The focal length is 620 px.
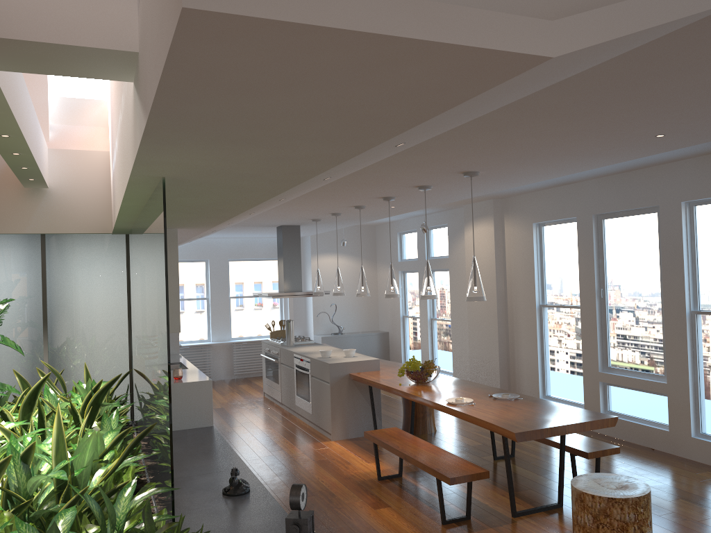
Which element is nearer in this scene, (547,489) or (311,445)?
(547,489)

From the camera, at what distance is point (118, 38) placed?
7.10ft

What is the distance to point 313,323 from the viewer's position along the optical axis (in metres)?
11.1

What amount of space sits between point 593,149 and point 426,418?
377 centimetres

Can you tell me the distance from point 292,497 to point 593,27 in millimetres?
1931

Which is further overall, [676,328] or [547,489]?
[676,328]

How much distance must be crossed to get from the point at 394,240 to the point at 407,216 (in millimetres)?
981

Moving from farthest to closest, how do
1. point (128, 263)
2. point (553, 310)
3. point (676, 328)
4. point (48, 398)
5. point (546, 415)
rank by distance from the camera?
point (553, 310), point (128, 263), point (676, 328), point (48, 398), point (546, 415)

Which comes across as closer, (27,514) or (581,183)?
(27,514)

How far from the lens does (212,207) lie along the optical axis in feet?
13.9

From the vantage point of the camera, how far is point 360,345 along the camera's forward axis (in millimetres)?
11010

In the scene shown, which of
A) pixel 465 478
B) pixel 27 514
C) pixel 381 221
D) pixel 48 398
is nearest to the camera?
pixel 27 514

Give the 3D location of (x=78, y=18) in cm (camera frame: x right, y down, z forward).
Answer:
(-95, -85, 212)

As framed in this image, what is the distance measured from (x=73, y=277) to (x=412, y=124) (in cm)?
499

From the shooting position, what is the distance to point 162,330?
3.14 metres

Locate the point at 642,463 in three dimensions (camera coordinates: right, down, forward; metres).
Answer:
(2.57, 1.76, 5.50)

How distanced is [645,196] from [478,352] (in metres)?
3.26

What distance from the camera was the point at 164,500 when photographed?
3.30 meters

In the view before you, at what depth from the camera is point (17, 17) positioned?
2.04 meters

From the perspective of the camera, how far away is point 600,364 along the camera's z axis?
656 cm

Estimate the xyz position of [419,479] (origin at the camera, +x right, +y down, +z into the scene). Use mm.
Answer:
(543, 1824, 5260)

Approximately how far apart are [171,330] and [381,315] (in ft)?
20.2

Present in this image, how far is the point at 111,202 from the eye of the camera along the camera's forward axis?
6.03m
